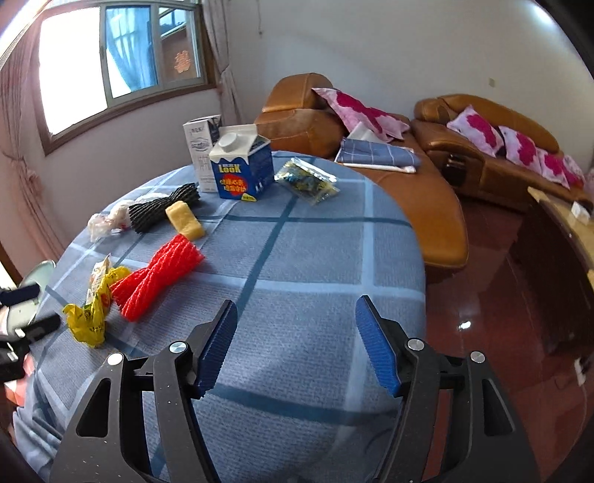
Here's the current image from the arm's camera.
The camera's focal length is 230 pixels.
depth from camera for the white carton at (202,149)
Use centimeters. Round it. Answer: 33 centimeters.
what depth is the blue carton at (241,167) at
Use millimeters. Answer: 313 millimeters.
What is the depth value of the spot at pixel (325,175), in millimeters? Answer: 326 millimeters.
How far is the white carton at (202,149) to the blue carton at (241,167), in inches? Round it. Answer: 3 inches.
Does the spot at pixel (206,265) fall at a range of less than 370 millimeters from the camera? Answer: Yes.
